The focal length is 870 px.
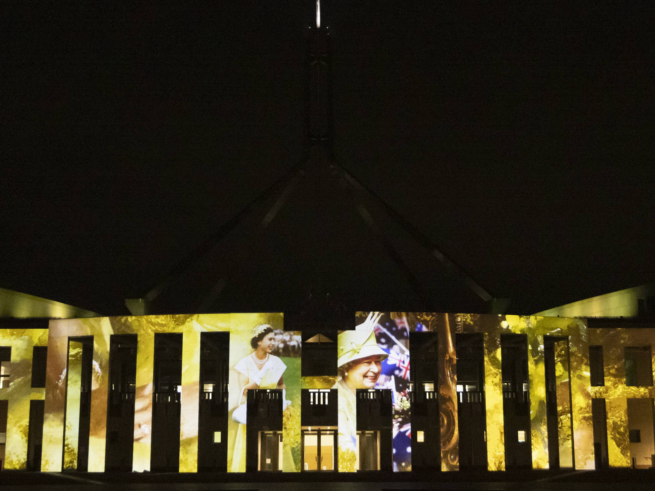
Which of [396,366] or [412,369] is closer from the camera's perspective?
[396,366]

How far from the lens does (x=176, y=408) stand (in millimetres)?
47126

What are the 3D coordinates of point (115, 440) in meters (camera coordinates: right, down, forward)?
(-11.56, 10.62, 47.25)

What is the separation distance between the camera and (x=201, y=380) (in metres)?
48.2

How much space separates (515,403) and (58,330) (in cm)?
2496

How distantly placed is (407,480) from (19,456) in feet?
61.5

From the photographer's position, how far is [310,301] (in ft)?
126

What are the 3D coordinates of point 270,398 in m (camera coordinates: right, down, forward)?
(-2.92, 7.88, 44.70)

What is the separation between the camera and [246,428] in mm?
39860

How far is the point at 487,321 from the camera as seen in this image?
1563 inches

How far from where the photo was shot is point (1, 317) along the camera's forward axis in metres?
54.9

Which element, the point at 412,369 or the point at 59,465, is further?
the point at 412,369

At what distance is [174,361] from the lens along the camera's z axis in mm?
48305

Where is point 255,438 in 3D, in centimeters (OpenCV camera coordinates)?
(-367, 989, 4458)

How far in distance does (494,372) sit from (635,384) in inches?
535

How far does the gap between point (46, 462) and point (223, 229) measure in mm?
14913

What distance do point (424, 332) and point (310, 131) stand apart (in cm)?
1401

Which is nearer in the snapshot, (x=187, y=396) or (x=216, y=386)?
(x=187, y=396)

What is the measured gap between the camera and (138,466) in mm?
37379

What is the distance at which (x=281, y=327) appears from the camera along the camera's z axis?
38.3 m

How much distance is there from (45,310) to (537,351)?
32.4 m
